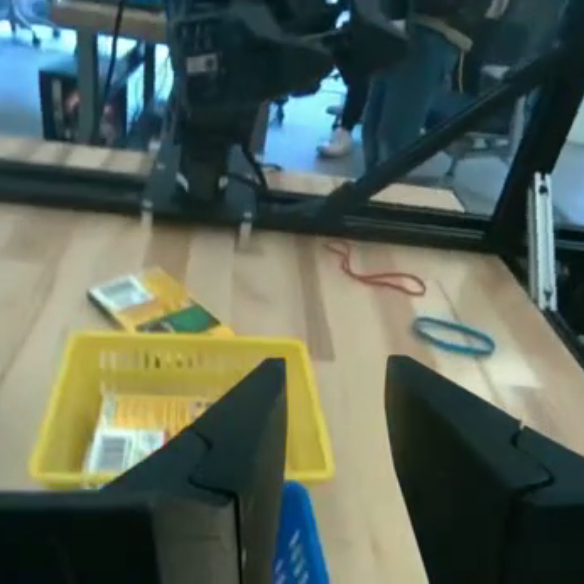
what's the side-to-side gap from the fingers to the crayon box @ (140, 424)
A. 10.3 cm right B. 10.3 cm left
B
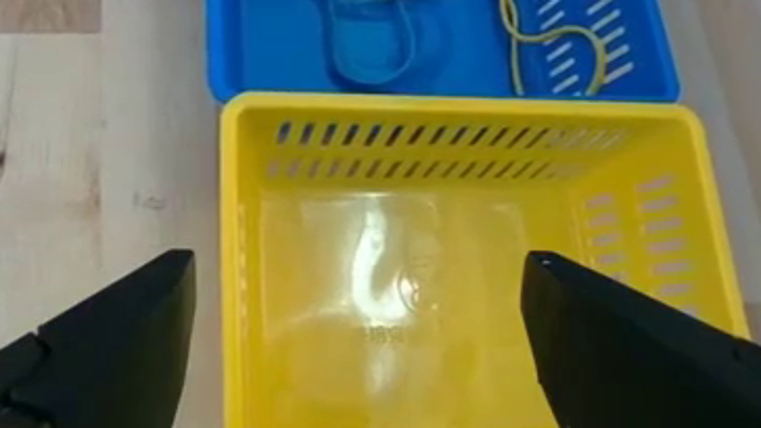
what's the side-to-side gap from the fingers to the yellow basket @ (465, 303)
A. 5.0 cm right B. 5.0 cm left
A
